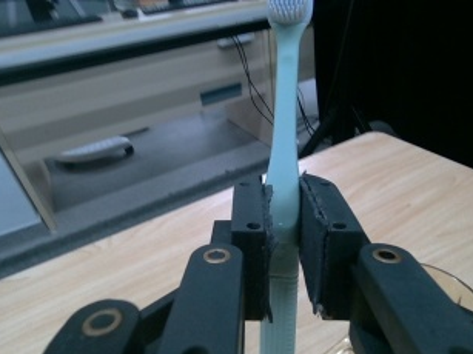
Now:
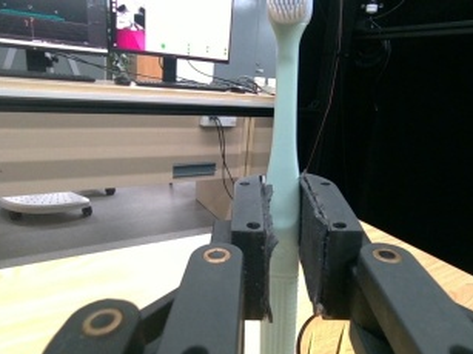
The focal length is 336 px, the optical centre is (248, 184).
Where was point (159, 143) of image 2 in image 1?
[181, 74]
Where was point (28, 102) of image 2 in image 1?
[51, 64]
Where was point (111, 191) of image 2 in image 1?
[147, 129]
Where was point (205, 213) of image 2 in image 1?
[239, 131]
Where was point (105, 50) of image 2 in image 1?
out of view
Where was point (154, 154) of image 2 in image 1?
[179, 86]
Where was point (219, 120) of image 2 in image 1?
[237, 37]
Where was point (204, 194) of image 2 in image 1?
[234, 112]
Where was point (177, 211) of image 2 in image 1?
[212, 135]
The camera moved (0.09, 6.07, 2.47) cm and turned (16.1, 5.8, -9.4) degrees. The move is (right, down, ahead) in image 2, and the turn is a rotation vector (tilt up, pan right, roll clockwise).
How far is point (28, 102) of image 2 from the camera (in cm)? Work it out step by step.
Same point in image 1: (51, 64)
Lens distortion: small
Corrected for the turn = (51, 64) rotated by (-16.1, -5.8, 9.4) degrees = (34, 126)
Shift in y = 126 - 102 = 24 px
Pixels from centre = 126 - 184 = -58 px
Depth = (focal length * move down - pixels from centre * move ahead) / shift = (336 * 6.07 - (-58) * 2.47) / 24 = (2039.52 - (-143.26)) / 24 = 2182.78 / 24 = 90.9 cm
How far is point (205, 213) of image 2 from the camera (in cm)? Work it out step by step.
Same point in image 1: (239, 131)
Lens distortion: small
Corrected for the turn = (239, 131) rotated by (-16.1, -5.8, 9.4) degrees = (206, 222)
Shift in y = 222 - 213 = 9 px, too small to triangulate
Estimated depth: about 196.8 cm
